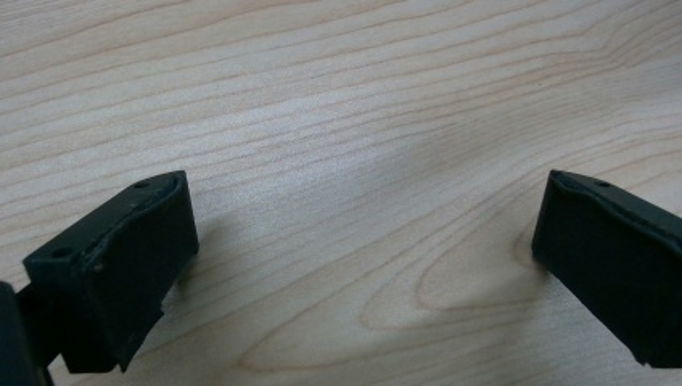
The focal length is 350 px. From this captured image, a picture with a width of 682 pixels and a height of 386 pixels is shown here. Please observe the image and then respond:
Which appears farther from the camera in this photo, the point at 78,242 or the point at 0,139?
the point at 0,139

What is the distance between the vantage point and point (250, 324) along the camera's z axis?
9.2 centimetres

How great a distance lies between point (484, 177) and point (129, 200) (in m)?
0.096

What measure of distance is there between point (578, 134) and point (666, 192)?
31 mm

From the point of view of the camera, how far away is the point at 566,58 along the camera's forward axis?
0.420 feet

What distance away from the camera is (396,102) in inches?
4.67

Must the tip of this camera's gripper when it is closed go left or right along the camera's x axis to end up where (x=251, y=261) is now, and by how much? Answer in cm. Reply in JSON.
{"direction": "left", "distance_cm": 3.5}

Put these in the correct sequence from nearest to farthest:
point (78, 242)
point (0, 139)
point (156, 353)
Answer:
point (78, 242)
point (156, 353)
point (0, 139)

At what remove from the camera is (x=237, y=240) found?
0.328 feet

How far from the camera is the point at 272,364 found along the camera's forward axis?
8.8 cm

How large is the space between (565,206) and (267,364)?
8.0cm

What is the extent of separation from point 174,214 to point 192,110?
0.053 m

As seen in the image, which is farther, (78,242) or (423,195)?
(423,195)

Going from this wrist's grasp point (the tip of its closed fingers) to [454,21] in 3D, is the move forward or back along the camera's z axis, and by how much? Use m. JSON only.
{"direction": "forward", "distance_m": 0.022}

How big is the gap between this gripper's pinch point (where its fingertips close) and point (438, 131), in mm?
32

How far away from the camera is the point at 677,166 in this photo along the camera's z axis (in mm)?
112

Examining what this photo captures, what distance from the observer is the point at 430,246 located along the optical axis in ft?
0.330

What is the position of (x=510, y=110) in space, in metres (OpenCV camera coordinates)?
(0.058, -0.028, 0.119)

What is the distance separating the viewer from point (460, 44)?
12.9 cm

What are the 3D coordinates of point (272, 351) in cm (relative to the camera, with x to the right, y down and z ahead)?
(-1.8, 4.1, 8.9)

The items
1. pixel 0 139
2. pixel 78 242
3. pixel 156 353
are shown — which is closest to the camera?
pixel 78 242

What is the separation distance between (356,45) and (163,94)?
70 millimetres

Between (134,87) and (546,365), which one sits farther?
(134,87)

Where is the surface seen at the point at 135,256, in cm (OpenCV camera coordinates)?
(-3.8, 1.2, 6.4)

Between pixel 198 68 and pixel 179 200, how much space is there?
6.5 centimetres

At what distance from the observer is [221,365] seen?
0.088m

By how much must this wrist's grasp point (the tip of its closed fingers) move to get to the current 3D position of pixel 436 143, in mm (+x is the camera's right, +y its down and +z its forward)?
(21, -18, 1)
